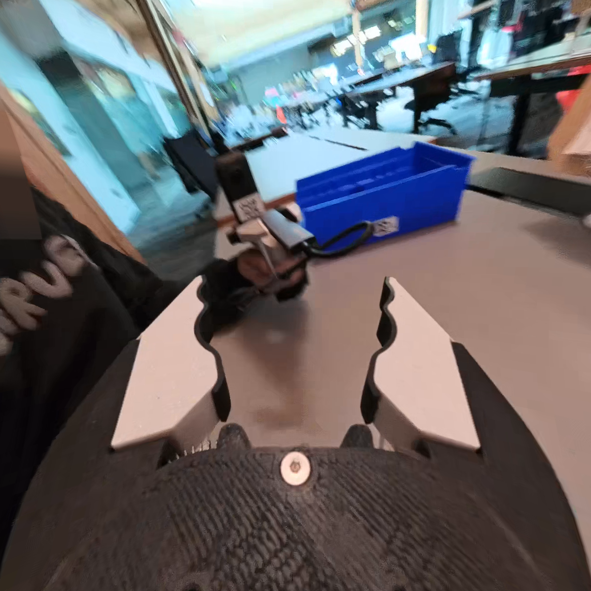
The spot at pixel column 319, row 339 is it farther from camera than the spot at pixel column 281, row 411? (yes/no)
yes
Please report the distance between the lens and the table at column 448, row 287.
33.7 cm
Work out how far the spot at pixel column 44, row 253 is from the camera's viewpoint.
29.7 cm
